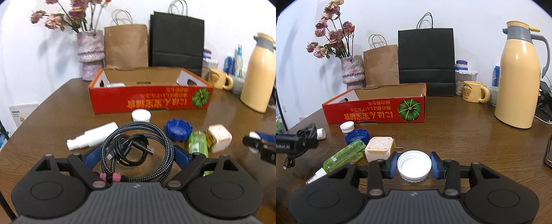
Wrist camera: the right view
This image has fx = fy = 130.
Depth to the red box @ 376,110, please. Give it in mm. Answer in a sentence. The red box @ 376,110 appears at a camera distance of 324 mm.
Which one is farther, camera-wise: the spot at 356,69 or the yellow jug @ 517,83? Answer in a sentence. Of the spot at 356,69 and the yellow jug @ 517,83, the more distant from the viewpoint is the spot at 356,69.
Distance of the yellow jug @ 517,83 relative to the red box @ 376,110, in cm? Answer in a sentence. Between the red box @ 376,110 and the yellow jug @ 517,83, the distance is 37.9 cm.
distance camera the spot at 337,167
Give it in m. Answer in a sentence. Relative to the camera, the spot at 337,167 sits at a depth of 0.165 m.
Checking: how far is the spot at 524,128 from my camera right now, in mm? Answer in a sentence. Measured from the camera, the spot at 524,128 is 263 mm away.
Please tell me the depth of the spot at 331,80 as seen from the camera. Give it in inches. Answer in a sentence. In camera coordinates, the spot at 331,80 has a depth of 28.5 in.
